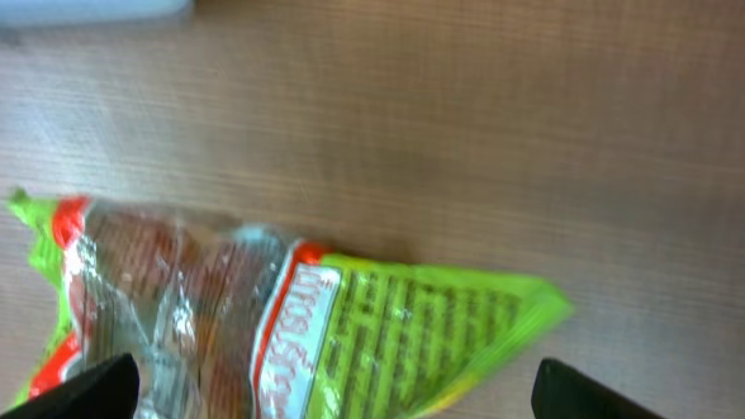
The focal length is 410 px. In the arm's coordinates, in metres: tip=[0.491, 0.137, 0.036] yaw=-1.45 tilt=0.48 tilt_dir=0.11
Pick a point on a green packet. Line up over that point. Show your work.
Green packet: pixel (304, 346)
Going straight down, the gripper lands at: (334, 338)
Error right in the picture ≈ -0.009 m
Error up in the picture ≈ -0.003 m
Picture right, in the arm's axes = (cos(yaw), sin(yaw)) = (cos(-1.45), sin(-1.45)) = (0.121, -0.993)
Picture up, in the arm's axes = (-sin(yaw), cos(yaw)) = (0.993, 0.121)
Move = error right * picture right + error up * picture up = -0.009 * (0.121, -0.993) + (-0.003) * (0.993, 0.121) = (-0.004, 0.009) m
Target = tip + move = (0.491, 0.137) + (-0.004, 0.009) = (0.487, 0.146) m
Distance to move = sqrt((-0.004)^2 + 0.009^2) = 0.010 m
Lined up before the move (within 0.02 m)? 0.010 < 0.02, so yes
